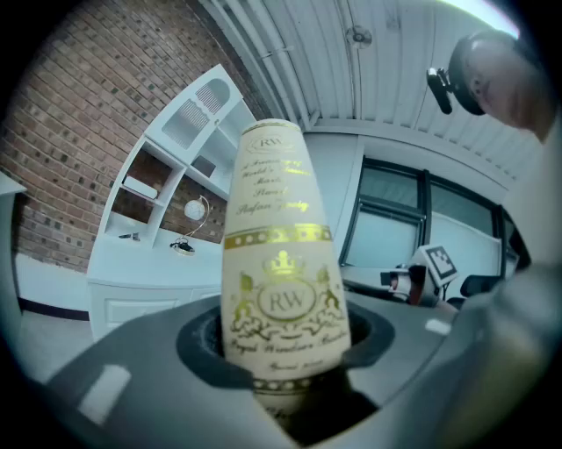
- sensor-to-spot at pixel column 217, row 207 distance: 120.8 centimetres.
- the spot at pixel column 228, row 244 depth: 7.5 centimetres.
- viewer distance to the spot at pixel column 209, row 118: 61.3 centimetres.
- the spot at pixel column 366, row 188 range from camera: 157.0 centimetres.
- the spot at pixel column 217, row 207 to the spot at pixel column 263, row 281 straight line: 132.9 centimetres.
